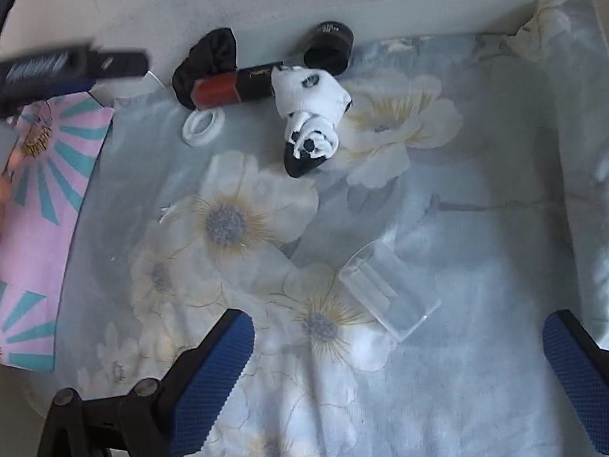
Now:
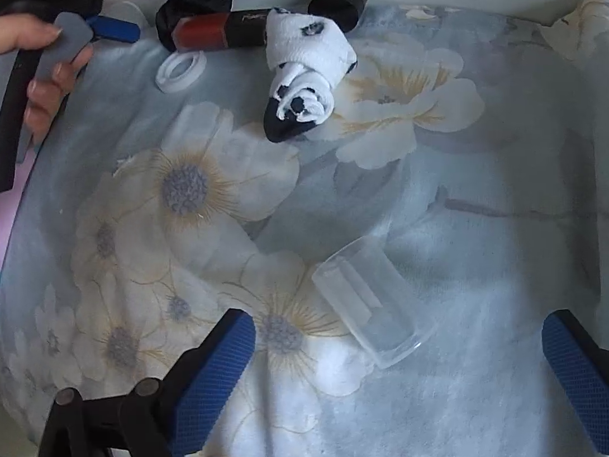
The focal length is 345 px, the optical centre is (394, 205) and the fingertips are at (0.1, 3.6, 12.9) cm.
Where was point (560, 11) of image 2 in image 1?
[520, 20]
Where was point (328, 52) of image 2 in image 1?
[326, 98]
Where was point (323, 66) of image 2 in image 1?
[324, 111]
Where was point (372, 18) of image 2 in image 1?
[360, 57]
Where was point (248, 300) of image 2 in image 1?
[290, 304]
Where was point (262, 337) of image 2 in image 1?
[305, 331]
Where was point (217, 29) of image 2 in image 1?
[229, 87]
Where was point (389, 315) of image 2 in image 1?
[404, 301]
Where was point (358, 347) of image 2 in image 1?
[383, 330]
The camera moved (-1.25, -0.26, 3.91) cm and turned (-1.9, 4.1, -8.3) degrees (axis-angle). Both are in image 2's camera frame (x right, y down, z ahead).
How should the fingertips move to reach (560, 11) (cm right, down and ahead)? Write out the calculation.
In image 1: (520, 20)
Lens distortion: too large to triangulate
Estimated depth ≈ 19.2 cm
Right of the camera ≈ 11.6 cm
Down from the camera ≈ -13.6 cm
Offset = (right, down, depth) - fingertips = (11.6, -13.6, 19.2) - (0.1, 3.6, 12.9) = (11.5, -17.2, 6.3) cm
Would closing now pinch that exact spot? no
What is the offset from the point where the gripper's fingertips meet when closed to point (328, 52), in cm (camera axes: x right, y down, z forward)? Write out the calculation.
In image 1: (326, 98)
Lens distortion: too large to triangulate
Estimated depth ≈ 16.6 cm
Right of the camera ≈ -3.5 cm
Down from the camera ≈ -8.0 cm
Offset = (right, down, depth) - fingertips = (-3.5, -8.0, 16.6) - (0.1, 3.6, 12.9) = (-3.6, -11.6, 3.7) cm
Would closing now pinch that exact spot? no
